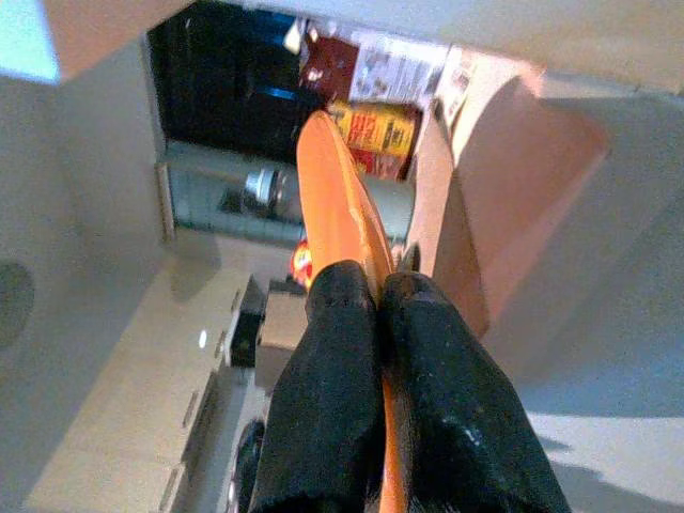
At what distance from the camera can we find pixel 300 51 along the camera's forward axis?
52.0 centimetres

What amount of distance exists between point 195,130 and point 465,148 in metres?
0.618

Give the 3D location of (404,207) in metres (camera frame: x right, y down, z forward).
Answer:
(0.072, -0.050, 0.493)

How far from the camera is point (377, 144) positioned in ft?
1.858

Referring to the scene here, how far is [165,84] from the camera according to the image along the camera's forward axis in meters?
0.762

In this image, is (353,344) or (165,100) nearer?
(353,344)

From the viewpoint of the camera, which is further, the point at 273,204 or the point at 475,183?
the point at 273,204

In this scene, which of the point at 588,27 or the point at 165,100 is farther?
the point at 165,100

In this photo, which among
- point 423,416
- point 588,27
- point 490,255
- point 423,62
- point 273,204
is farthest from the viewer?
point 273,204

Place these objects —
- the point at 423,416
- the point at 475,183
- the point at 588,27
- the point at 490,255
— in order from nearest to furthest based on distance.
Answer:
the point at 423,416 → the point at 588,27 → the point at 490,255 → the point at 475,183

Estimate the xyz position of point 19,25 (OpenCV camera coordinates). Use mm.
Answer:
(-113, -79, 151)

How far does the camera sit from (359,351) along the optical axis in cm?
6.4

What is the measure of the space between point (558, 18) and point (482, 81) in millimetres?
195

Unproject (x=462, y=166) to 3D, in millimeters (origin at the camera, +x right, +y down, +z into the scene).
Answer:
(92, -65, 328)

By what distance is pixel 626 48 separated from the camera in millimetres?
132

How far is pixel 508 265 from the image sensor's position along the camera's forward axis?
220mm

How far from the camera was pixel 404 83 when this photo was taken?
0.493 m

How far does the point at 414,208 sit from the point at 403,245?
1.90 inches

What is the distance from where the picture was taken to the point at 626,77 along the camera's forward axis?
13.7 centimetres

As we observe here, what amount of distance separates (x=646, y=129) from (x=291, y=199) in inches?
25.00

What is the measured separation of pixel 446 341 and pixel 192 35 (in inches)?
31.17

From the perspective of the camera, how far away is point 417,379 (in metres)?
0.062

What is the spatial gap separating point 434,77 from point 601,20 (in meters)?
0.377
